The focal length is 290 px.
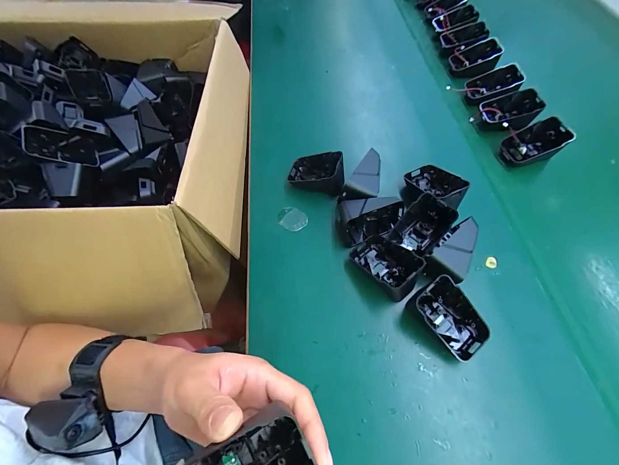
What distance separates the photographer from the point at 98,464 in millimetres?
269

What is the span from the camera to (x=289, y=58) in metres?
0.60

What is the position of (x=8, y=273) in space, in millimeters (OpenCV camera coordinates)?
(-307, 42, 292)

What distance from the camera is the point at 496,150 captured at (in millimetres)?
386

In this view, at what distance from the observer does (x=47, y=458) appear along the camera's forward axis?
0.25m

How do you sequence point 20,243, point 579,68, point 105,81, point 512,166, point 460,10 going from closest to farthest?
point 20,243
point 512,166
point 105,81
point 460,10
point 579,68

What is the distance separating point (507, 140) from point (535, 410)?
30.8 cm

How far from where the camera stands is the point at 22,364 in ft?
0.92

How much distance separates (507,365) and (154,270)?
36.0cm

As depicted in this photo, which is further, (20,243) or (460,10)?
(460,10)

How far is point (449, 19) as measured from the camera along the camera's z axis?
0.50 m

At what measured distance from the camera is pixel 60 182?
362 millimetres

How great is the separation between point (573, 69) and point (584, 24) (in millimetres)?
166

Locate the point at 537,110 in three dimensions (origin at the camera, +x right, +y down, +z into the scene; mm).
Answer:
(293, -157, 368)

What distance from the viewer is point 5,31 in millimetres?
462

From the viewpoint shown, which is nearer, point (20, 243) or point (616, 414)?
point (616, 414)

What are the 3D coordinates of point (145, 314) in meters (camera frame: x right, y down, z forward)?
(-0.194, 0.097, 0.339)

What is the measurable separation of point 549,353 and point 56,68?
0.70m

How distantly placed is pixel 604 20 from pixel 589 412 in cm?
147.6

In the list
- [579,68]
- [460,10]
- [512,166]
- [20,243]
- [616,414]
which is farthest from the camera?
[579,68]

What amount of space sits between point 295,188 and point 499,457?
0.32 m

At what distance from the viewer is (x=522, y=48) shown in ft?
3.98

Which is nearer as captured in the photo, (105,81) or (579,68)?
(105,81)
